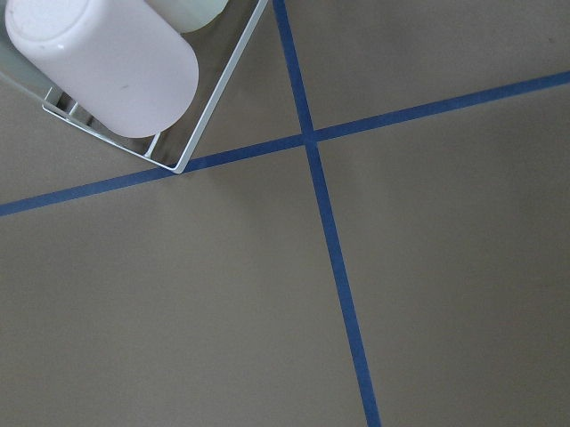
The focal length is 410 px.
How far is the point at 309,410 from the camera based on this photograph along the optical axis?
31.9cm

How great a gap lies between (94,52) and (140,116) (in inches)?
1.99

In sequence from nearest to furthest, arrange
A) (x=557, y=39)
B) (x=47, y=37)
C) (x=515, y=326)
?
(x=47, y=37)
(x=515, y=326)
(x=557, y=39)

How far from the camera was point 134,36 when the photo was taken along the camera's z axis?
0.20 meters

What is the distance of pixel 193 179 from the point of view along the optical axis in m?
0.35

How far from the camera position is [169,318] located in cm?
33.6

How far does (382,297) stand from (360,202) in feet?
0.25

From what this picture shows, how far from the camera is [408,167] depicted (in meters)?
0.33

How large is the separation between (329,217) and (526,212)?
0.498ft

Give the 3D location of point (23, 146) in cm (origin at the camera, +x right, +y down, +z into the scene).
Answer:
(-23.1, -6.2, 36.5)

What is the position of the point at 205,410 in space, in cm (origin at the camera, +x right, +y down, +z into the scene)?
(-6.3, 15.3, 32.6)

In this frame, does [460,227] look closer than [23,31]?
No

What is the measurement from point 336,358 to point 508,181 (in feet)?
0.63

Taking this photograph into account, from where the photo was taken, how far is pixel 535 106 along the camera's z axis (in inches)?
12.87

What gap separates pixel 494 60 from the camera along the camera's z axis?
334mm

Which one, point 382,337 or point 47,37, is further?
point 382,337

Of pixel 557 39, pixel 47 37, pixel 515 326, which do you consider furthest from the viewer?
pixel 557 39

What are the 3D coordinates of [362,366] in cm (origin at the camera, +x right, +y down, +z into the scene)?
(6.0, 11.6, 31.9)

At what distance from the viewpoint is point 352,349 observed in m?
0.32

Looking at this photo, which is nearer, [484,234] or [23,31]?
[23,31]

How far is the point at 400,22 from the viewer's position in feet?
1.13

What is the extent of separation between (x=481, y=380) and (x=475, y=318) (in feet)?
0.15

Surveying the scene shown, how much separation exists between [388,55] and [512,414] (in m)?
0.29
